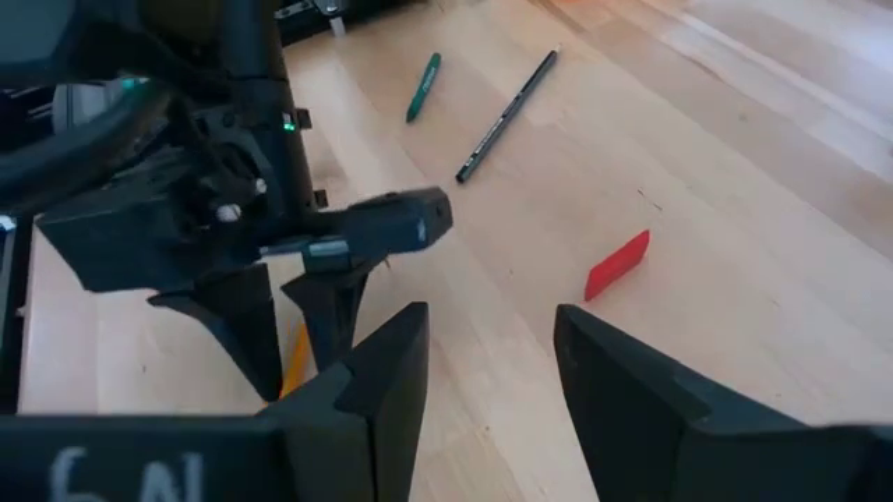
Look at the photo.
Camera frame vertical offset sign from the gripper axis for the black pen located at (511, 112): up
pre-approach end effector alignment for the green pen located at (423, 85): left: 0.030 meters and up: 0.050 meters
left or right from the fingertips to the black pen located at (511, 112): right
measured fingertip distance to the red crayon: 0.164 meters
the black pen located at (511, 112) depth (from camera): 0.346 meters
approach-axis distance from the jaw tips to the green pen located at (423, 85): 0.300 meters
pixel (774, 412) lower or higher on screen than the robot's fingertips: lower
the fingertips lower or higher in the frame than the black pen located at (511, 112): lower
